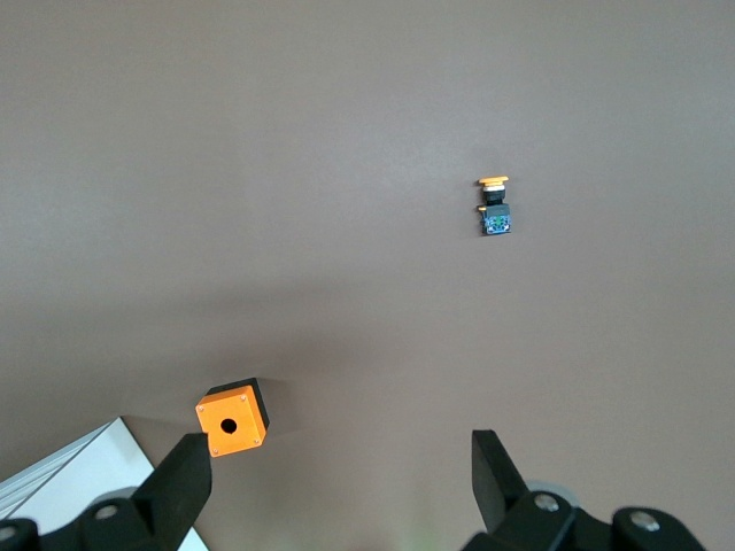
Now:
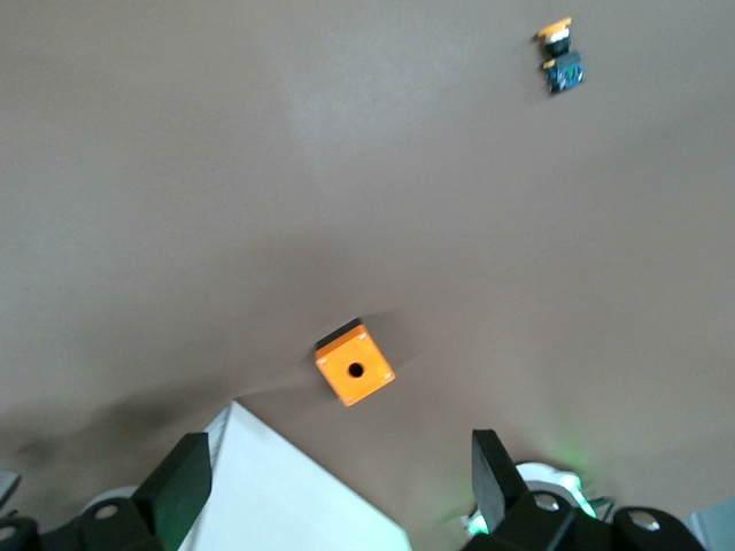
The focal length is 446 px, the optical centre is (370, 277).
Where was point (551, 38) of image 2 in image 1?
[488, 188]
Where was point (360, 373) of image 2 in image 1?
[232, 430]
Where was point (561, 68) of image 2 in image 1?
[490, 216]
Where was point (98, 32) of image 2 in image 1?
[107, 76]
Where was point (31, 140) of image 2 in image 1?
[23, 143]
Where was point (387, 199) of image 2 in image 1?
[310, 281]
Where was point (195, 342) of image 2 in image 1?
[103, 353]
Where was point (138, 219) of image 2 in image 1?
[89, 233]
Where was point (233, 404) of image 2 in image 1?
[116, 420]
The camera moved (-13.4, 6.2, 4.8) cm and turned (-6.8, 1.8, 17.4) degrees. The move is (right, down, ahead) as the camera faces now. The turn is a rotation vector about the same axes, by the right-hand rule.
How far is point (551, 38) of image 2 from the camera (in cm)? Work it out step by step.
Match in image 1: (488, 188)
Lens distortion: small
With the camera's turn undone = (488, 188) rotated by (6.8, -1.8, -17.4) degrees = (436, 102)
Disparity in x = 436 − 551 = -115 px
Pixels from centre = 436 − 370 = 66 px
Depth = (focal length × move right − pixels from centre × move ahead) ÷ disparity = (446 × (-13.4) − 66 × 4.8) ÷ (-115) = (-5976.4 − 316.8) ÷ (-115) = -6293.2 ÷ (-115) = 54.7 cm
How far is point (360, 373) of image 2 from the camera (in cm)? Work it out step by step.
Match in image 1: (232, 430)
Lens distortion: small
With the camera's turn undone = (232, 430) rotated by (6.8, -1.8, -17.4) degrees = (265, 409)
Disparity in x = 265 − 360 = -95 px
Pixels from centre = 265 − 370 = -105 px
Depth = (focal length × move right − pixels from centre × move ahead) ÷ disparity = (446 × (-13.4) − (-105) × 4.8) ÷ (-95) = (-5976.4 − (-504)) ÷ (-95) = -5472.4 ÷ (-95) = 57.6 cm
